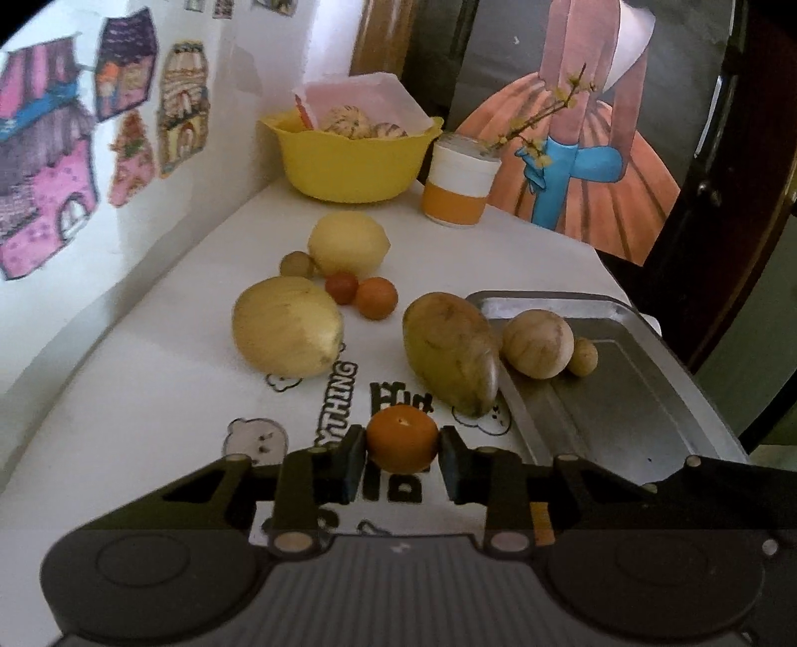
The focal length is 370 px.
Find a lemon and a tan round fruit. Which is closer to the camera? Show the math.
Lemon: at (349, 244), depth ~ 25.9 cm
Tan round fruit: at (537, 344), depth ~ 22.5 cm
Compare the depths: 22.5 < 25.9
Closer: tan round fruit
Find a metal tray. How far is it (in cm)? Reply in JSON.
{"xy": [628, 398], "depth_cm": 24.1}
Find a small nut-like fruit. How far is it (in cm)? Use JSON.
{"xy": [583, 356], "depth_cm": 23.9}
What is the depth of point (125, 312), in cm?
20.5
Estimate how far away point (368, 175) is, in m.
0.358
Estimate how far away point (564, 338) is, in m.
0.224
